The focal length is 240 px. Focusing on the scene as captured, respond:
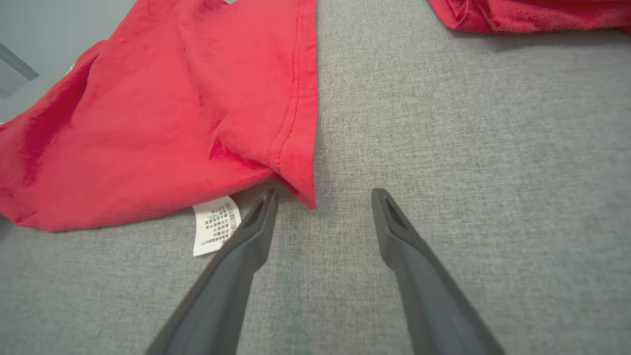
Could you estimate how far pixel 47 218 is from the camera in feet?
0.501

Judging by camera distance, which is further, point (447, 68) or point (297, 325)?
point (447, 68)

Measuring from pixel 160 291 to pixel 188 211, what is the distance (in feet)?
0.129

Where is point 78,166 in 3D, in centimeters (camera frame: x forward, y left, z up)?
(16.9, 17.1, 0.7)

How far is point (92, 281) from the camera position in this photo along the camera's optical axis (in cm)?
12.5

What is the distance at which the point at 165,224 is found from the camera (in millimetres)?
127

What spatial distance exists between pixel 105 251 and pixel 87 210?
1.35 inches

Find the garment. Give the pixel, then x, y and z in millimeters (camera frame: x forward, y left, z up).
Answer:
(148,114), at (178, 123, 46)

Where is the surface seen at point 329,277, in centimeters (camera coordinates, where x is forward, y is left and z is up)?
(9.5, -0.6, -4.0)

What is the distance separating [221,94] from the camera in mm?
137

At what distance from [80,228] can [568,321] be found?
23.5 centimetres

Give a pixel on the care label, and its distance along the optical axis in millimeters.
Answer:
(216, 224), 118 millimeters

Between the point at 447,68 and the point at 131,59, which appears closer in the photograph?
the point at 447,68

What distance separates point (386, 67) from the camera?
142mm

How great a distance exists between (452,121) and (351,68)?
0.070 meters

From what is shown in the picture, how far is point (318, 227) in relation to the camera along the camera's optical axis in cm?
10.5

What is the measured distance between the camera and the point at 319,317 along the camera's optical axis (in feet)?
0.296

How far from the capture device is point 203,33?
0.209 meters

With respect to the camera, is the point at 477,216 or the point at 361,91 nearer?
the point at 477,216
